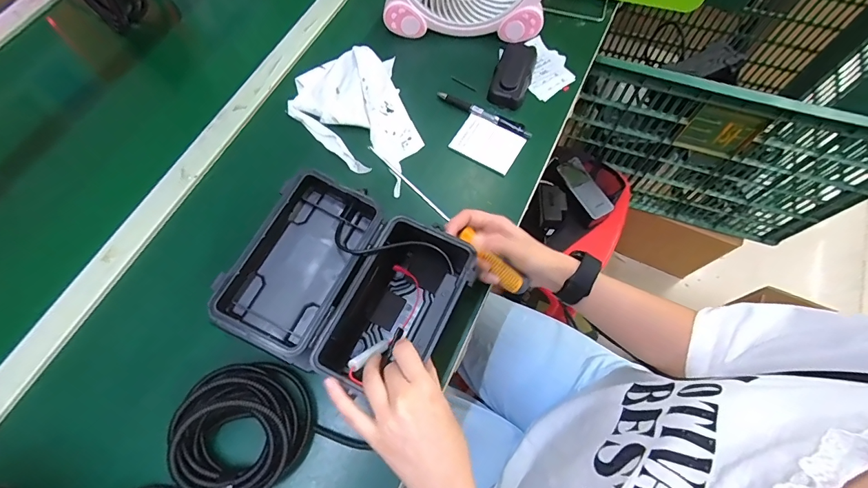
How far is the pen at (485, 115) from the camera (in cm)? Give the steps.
Edge pixels: (437, 93), (531, 135)
Physical size parallel to the image plane ≈ 14.5 cm
Size in the image = √((531 - 437)² + (135 - 93)²) = 103 px
Focal length ≈ 410 px
Distance from the camera = focal length × physical size / size in the image = 410 × 14.5 / 103 = 57.7 cm
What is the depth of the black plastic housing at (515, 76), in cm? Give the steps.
Edge pixels: (522, 43), (502, 107)
Physical size parallel to the image plane ≈ 9.7 cm
Size in the image = √((522 - 502)² + (107 - 43)²) = 67 px
Distance from the camera = focal length × physical size / size in the image = 410 × 9.7 / 67 = 59.4 cm
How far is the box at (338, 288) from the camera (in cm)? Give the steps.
Edge pixels: (251, 240), (441, 334)
Physical size parallel to the image plane ≈ 22.5 cm
Size in the image = √((441 - 251)² + (334 - 240)²) = 212 px
Distance from the camera = focal length × physical size / size in the image = 410 × 22.5 / 212 = 43.5 cm
